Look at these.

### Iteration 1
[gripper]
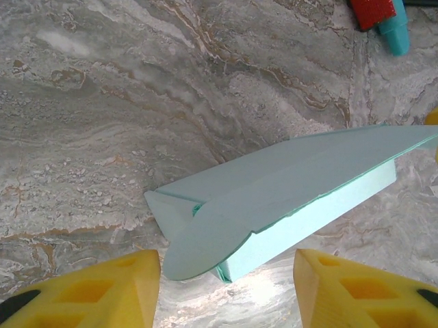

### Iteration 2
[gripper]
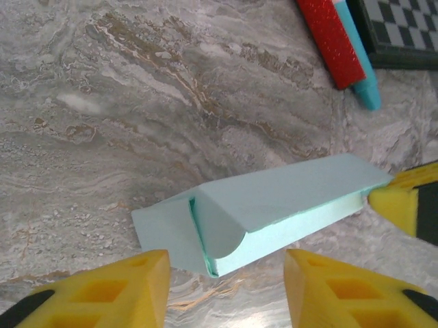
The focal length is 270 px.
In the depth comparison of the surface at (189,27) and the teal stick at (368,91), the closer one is the surface at (189,27).
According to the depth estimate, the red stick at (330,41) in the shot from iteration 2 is 15 inches from the camera.
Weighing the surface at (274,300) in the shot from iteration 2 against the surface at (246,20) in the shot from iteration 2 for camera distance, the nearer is the surface at (274,300) in the shot from iteration 2.
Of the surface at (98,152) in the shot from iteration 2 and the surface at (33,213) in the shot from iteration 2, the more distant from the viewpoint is the surface at (98,152) in the shot from iteration 2.
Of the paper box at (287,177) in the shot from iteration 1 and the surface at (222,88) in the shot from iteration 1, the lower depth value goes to the paper box at (287,177) in the shot from iteration 1.
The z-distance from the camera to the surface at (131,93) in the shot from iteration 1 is 8 inches.
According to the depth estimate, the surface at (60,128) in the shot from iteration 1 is 7 inches from the camera.
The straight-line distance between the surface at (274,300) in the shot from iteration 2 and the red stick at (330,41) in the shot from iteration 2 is 14 inches.
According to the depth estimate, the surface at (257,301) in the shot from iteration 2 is 10 inches from the camera.
